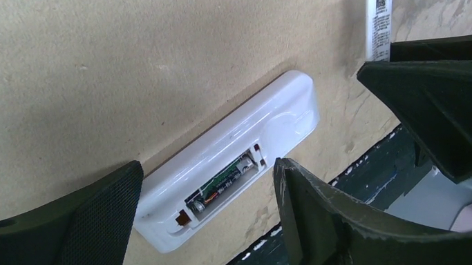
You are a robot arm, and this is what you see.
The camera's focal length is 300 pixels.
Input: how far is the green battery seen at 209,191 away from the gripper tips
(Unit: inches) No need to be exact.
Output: 1
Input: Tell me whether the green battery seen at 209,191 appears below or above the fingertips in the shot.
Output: below
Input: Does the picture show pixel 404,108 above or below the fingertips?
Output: above
